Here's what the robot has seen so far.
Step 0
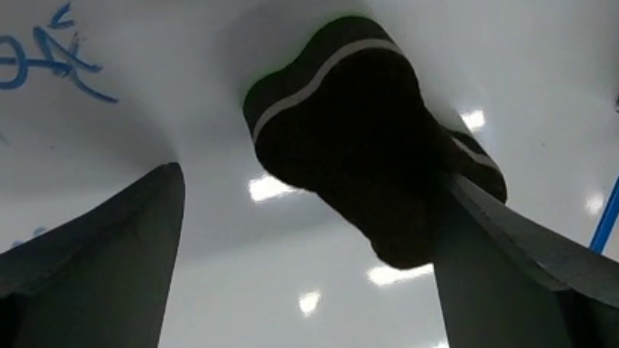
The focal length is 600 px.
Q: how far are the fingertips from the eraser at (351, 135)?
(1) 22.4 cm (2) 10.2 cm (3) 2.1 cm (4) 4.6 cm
(3)
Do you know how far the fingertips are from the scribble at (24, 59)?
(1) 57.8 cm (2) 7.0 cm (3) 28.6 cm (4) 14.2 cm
(2)
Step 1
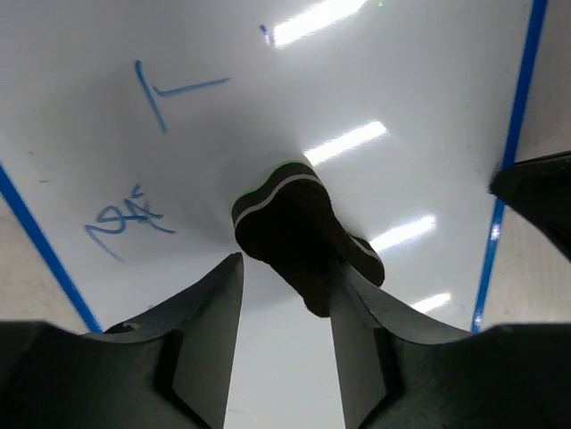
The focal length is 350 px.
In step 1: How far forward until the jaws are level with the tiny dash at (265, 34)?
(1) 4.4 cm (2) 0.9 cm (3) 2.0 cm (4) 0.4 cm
(1)
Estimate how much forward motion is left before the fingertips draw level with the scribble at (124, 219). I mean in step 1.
1.2 cm
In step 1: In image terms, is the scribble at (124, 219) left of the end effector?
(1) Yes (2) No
(1)
